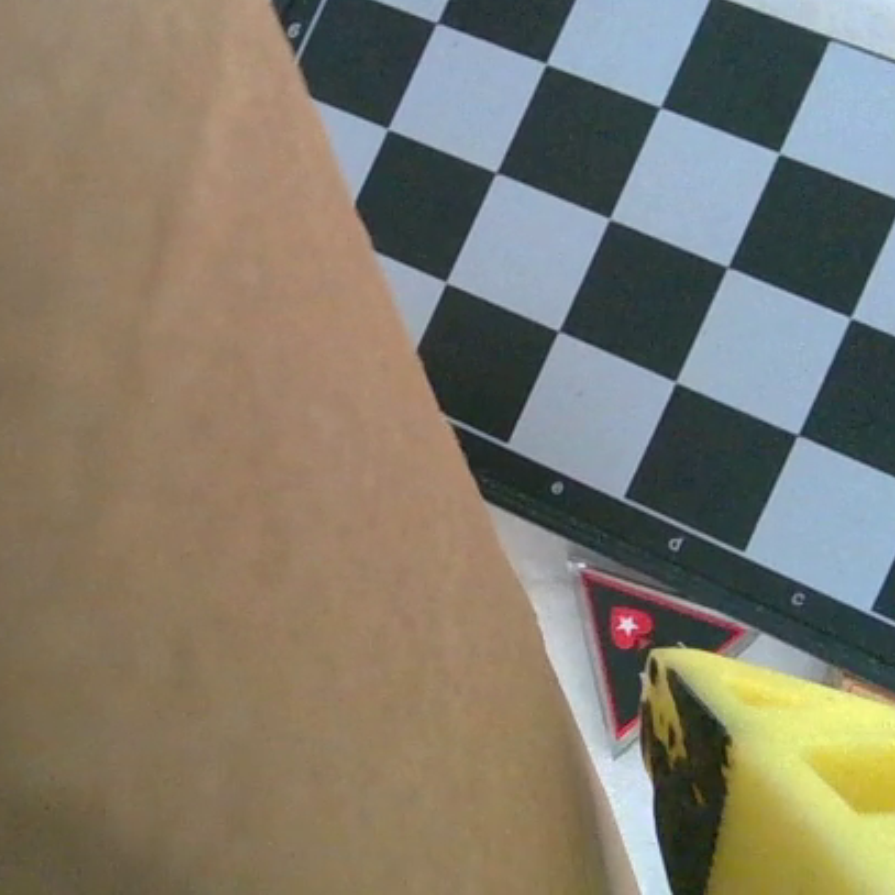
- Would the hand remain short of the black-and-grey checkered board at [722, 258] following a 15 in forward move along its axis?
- nope
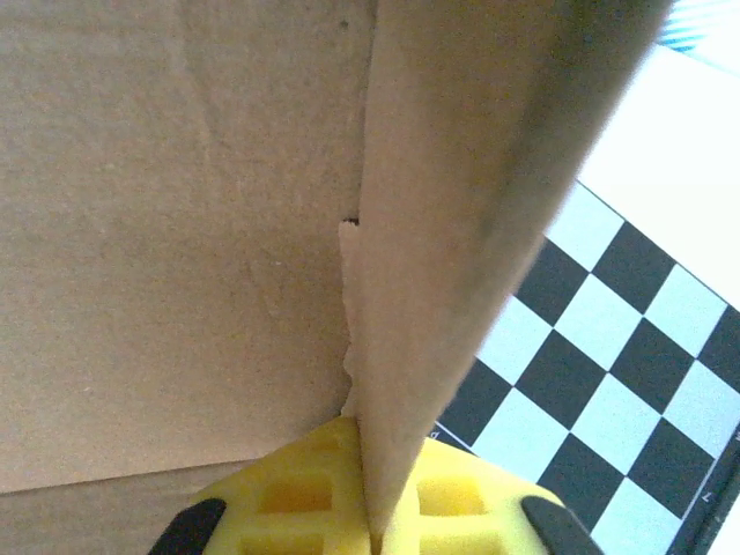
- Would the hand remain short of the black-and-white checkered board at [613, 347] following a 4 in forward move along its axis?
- yep
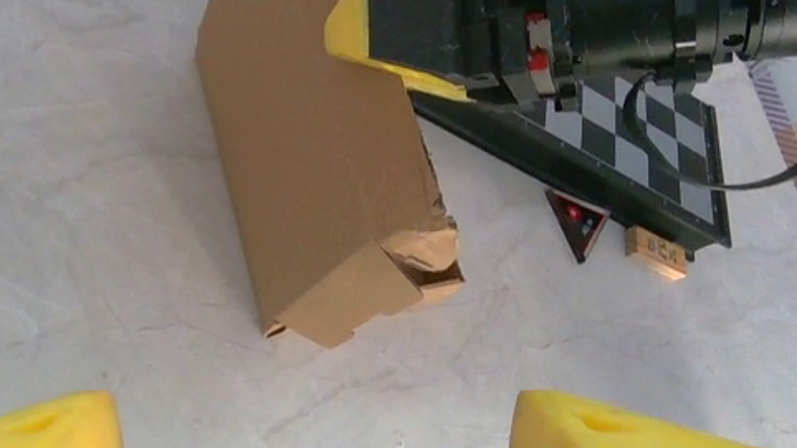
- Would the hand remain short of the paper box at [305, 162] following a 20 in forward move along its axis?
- nope
